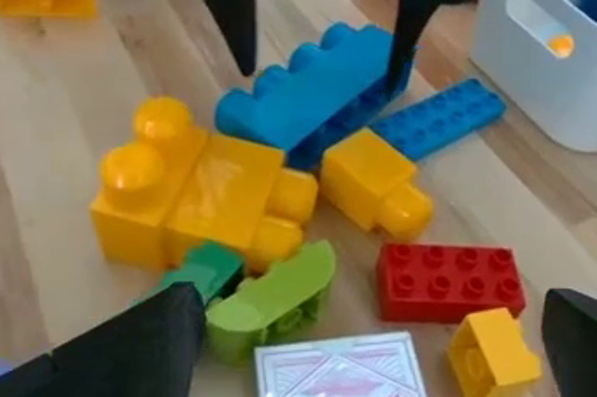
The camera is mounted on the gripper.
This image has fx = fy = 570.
- From the viewpoint of someone looking back toward the camera, is the red block seen at [443, 282] on their left or right?
- left
- Treating the picture as a map oriented with north at the top, which is further south: the red block seen at [443, 282] or the chunky blue plastic block seen at [422, 128]?
- the red block
- Suppose the image is mirrored top-to-bottom; is the chunky blue plastic block seen at [422, 128] then positioned lower in it than the red block seen at [443, 282]?
- yes
